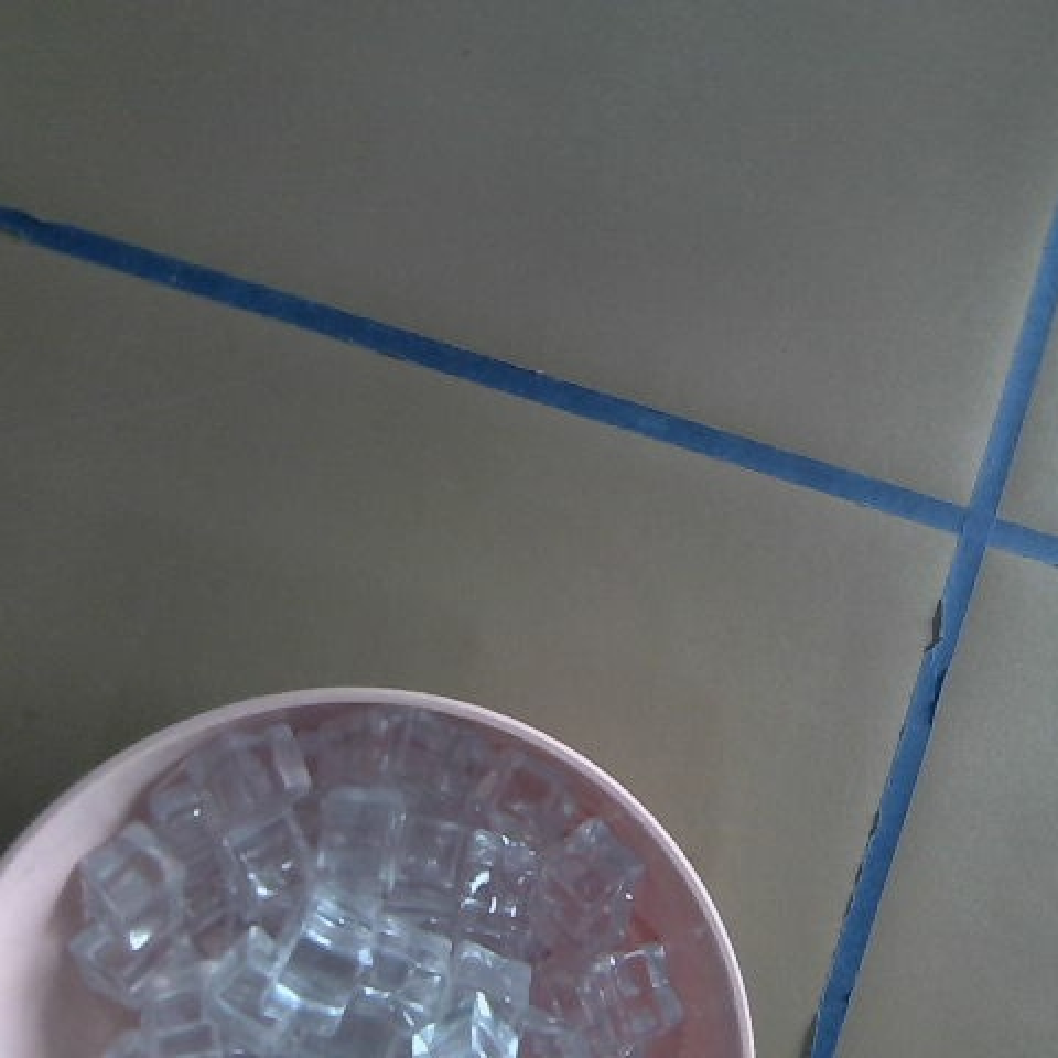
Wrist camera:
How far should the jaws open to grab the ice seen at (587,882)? The true width of the ice seen at (587,882) is 0.028 m.
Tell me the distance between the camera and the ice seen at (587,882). From the lens, the ice seen at (587,882) is about 0.299 m away.
